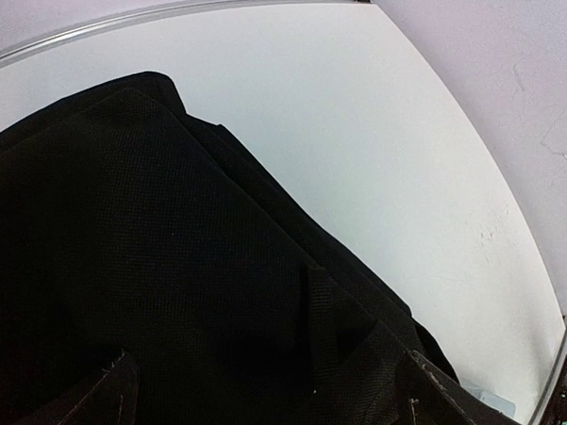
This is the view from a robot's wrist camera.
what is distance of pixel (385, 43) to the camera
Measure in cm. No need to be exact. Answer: about 44cm
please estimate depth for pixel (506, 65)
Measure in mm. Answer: about 394mm
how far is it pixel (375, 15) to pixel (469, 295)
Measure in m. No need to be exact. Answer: about 0.46m
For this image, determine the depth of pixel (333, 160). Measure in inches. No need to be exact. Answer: about 12in
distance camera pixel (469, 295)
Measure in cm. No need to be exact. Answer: about 33cm
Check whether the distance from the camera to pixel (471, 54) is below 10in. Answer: no
